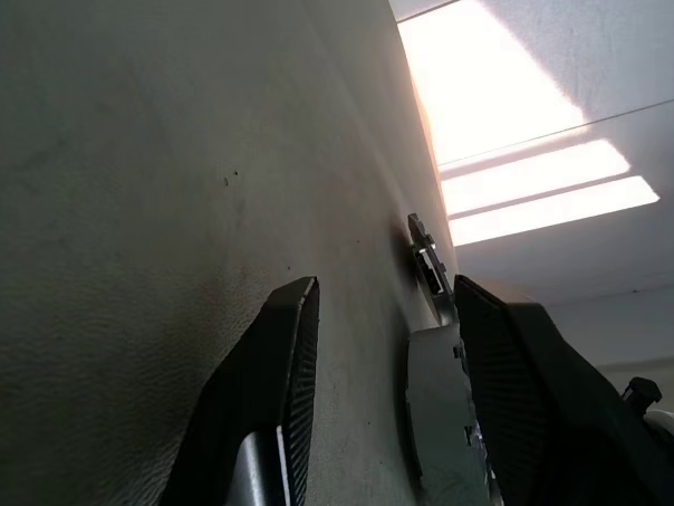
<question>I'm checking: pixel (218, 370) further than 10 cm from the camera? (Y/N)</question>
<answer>N</answer>
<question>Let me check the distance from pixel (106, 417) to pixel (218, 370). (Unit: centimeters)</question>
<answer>1.8 cm</answer>
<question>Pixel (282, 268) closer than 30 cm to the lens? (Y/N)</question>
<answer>Y</answer>
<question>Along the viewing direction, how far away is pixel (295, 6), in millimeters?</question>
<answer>210 mm</answer>
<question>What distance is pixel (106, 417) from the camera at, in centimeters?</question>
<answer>6.7 cm</answer>
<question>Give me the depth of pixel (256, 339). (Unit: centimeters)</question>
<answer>8.2 cm</answer>
